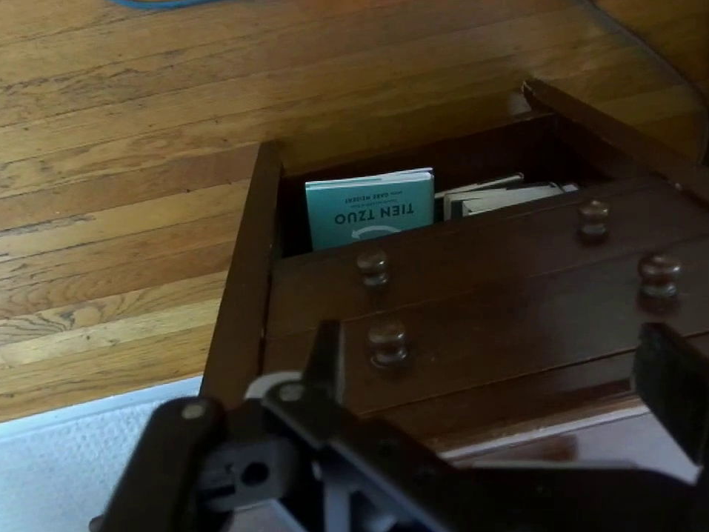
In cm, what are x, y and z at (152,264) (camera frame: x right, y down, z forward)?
(-35.5, -0.2, 97.8)

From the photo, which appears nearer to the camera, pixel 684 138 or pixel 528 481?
pixel 528 481

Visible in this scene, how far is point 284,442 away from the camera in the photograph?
0.368 feet

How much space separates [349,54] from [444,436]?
2.255 feet

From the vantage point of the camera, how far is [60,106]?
32.98 inches

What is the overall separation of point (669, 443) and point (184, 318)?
879 millimetres

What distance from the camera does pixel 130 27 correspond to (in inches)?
31.13

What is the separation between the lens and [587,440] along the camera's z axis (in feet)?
1.002

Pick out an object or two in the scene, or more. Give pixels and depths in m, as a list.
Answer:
- top drawer (524, 326): 0.363 m

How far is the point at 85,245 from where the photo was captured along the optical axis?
951 millimetres

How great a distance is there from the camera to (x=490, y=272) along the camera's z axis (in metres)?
0.429

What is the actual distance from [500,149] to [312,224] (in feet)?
0.904

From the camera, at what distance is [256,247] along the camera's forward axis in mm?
545

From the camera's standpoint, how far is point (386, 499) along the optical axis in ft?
0.270

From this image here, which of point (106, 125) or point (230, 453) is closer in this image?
point (230, 453)

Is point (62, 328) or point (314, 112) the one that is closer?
point (314, 112)

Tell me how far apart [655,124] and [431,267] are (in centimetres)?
68.3

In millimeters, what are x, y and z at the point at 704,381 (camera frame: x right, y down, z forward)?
(81, 27, 122)
